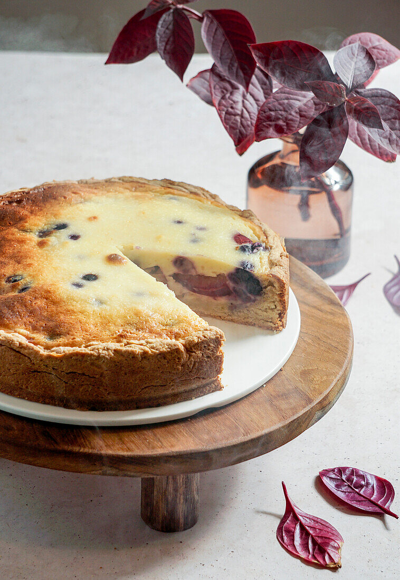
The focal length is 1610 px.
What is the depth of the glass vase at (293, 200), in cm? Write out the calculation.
Opposite edges: (256, 162), (347, 261)
Physical size ≈ 12.3 cm
Size in the image = √((347 − 256)² + (261 − 162)²) = 134 px
Depth = focal length × physical size ÷ size in the image = 1610 × 12.3 ÷ 134 = 147.8 cm
